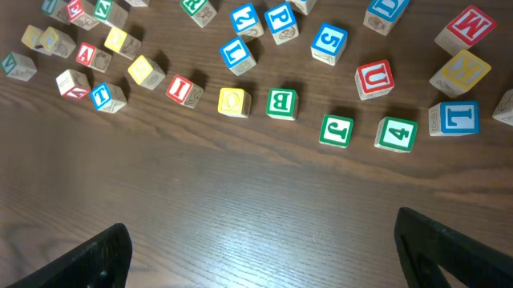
Tell me whether the block seen at column 467, row 29 is left or right of the end effector. right
Tell me whether the block seen at column 467, row 29 is above or below the gripper axis in the wrist view, and how far. up: 0.068 meters
How far is it, along the gripper's heading, from the fingertips to the block seen at column 467, row 29? 0.195 meters
